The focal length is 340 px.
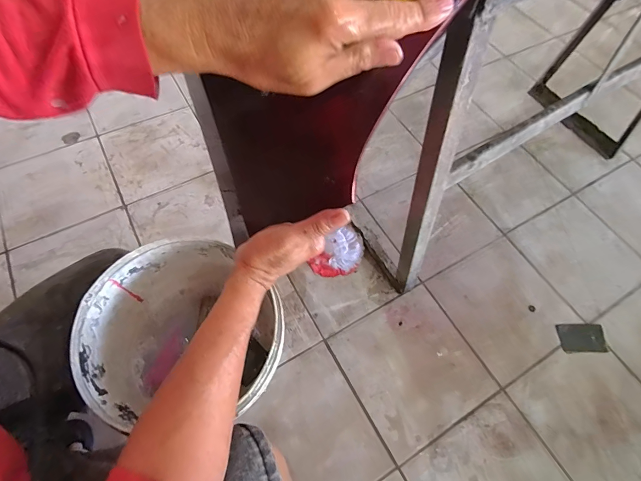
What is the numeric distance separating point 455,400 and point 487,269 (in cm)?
35.3

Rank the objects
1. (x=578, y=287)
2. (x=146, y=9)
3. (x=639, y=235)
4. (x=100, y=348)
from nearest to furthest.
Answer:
(x=146, y=9) → (x=100, y=348) → (x=578, y=287) → (x=639, y=235)

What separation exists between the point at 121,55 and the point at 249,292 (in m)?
0.22

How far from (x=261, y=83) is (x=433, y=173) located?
0.40 m

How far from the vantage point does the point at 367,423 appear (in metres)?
0.72

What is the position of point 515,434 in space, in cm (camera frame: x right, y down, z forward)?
(42.1, 41.7, 73.9)

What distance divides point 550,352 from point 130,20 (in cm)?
99.0

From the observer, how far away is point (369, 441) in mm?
697

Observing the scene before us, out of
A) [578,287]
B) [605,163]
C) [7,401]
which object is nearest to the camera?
[7,401]

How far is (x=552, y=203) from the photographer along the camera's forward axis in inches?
40.68

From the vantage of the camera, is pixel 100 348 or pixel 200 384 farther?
pixel 100 348

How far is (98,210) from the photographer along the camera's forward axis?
94.5cm

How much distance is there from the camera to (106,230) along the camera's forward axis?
920 mm

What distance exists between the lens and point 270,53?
0.23 meters

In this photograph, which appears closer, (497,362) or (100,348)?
(100,348)

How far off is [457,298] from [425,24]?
2.497ft

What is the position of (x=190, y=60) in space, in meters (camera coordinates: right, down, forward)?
(-0.090, -0.124, 0.236)

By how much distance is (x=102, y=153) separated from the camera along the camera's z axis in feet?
3.37

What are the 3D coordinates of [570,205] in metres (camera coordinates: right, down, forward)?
(0.754, -0.107, 1.034)

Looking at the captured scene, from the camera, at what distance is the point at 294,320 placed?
830mm

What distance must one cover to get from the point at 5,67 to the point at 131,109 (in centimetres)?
105.6

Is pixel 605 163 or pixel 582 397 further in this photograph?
pixel 605 163

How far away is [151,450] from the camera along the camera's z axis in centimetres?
27.8
